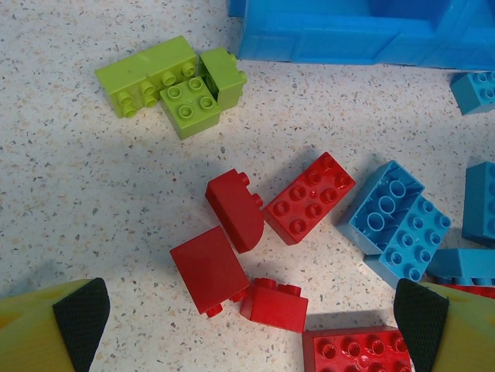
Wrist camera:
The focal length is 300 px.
In a frame centered on the long green brick at [133, 81] with image x pointing right, is the x coordinate of the blue brick at [473, 89] positive or negative?
A: positive
B: negative
A
Hit the blue brick at [473, 89] sideways toward the farthest side edge of the frame. Which way is that, left or right?
A: left
B: right
A
In a per-half count of items, which half's total, left or right, does the long green brick at [133, 81] add to?
A: left
B: right
A
